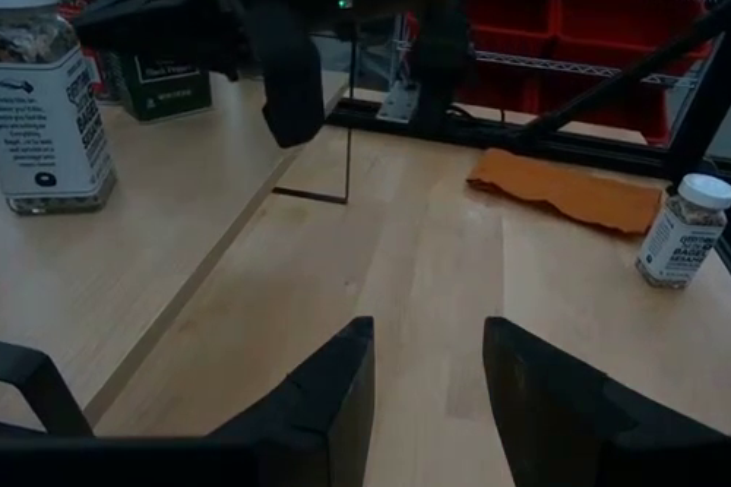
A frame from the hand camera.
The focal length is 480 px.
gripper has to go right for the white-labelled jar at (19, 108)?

no

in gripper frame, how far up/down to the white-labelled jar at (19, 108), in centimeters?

Up: 4.8cm.

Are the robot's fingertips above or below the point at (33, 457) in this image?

Above.

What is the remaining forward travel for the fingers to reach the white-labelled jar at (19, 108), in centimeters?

10.8cm.

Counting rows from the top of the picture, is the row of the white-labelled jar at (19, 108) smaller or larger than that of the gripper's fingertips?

Smaller.

